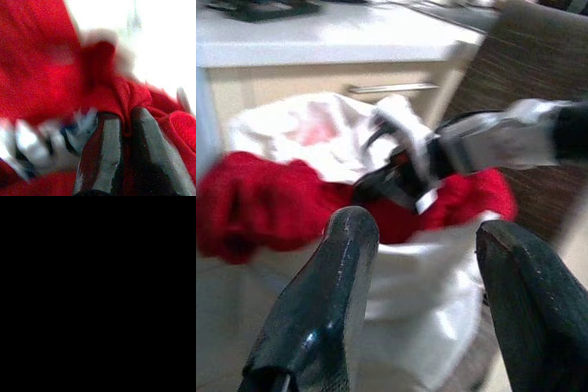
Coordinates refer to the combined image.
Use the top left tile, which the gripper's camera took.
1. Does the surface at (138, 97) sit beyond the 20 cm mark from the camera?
No
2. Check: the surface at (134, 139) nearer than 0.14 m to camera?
Yes
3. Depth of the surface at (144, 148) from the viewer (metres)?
0.060 m
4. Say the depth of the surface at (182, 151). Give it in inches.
3.1 in
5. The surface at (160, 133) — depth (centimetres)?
6.4 cm
